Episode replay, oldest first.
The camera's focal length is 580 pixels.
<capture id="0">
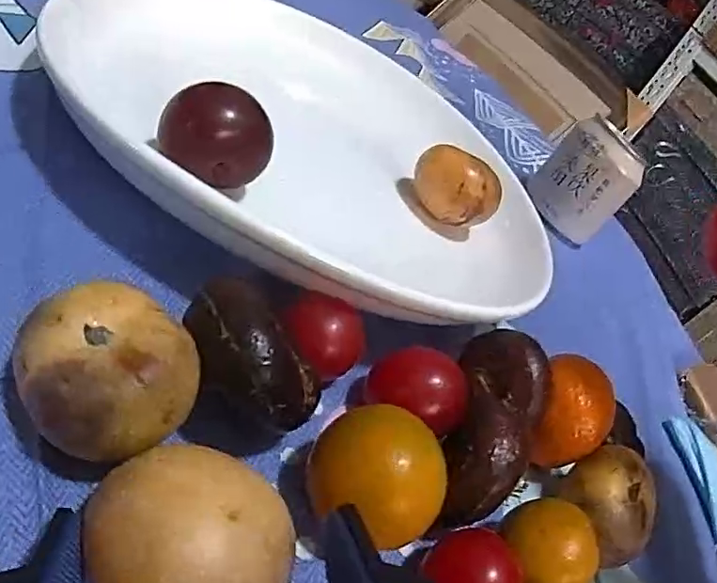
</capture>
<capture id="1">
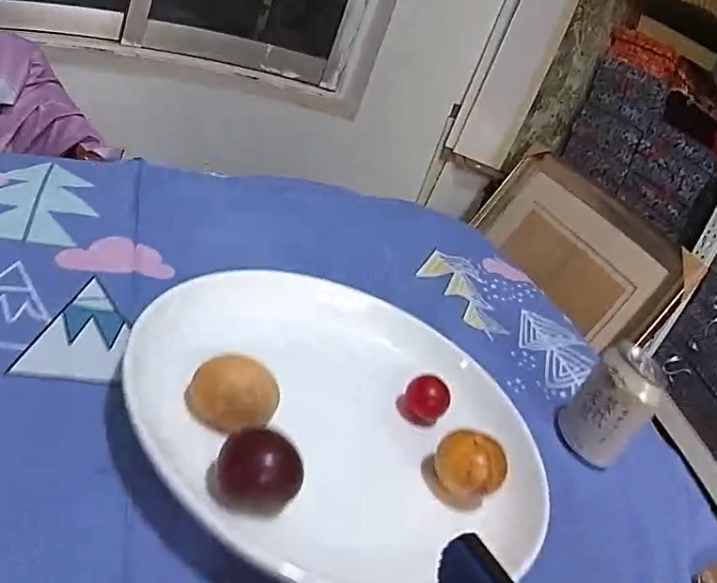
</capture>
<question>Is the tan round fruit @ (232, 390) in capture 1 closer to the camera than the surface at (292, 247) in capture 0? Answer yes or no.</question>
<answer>no</answer>
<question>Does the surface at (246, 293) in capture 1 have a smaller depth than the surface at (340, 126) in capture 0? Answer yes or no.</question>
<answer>no</answer>
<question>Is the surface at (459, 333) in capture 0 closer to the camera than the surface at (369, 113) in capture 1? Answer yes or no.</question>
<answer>yes</answer>
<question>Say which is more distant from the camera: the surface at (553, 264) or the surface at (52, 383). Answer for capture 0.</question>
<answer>the surface at (553, 264)</answer>
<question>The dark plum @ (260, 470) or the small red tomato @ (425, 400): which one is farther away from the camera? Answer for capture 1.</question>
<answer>the small red tomato</answer>
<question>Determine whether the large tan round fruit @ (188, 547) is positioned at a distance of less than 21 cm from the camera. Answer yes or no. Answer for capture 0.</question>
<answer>yes</answer>
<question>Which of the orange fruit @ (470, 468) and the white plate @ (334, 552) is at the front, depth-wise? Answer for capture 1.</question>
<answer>the white plate</answer>
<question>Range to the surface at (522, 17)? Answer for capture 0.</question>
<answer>138.0 cm</answer>
